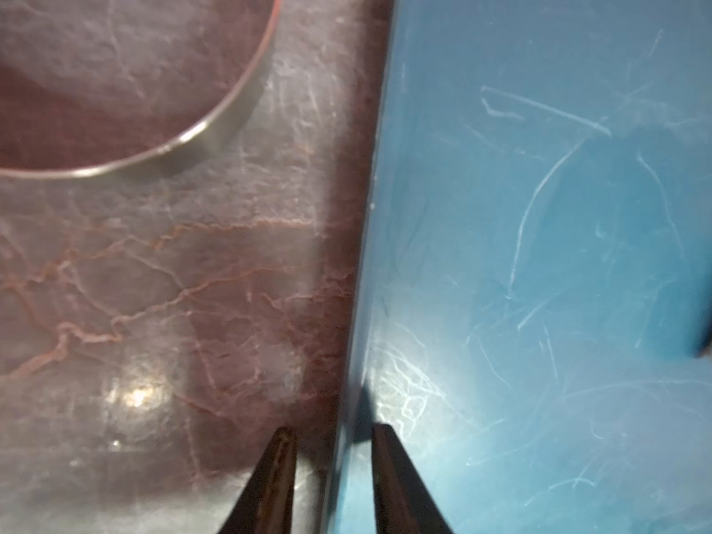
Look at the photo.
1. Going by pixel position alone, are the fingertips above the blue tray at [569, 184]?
no
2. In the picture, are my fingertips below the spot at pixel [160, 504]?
no
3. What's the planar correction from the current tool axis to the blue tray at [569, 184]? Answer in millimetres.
right 78 mm; up 66 mm
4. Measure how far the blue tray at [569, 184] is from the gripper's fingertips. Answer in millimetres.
109 mm
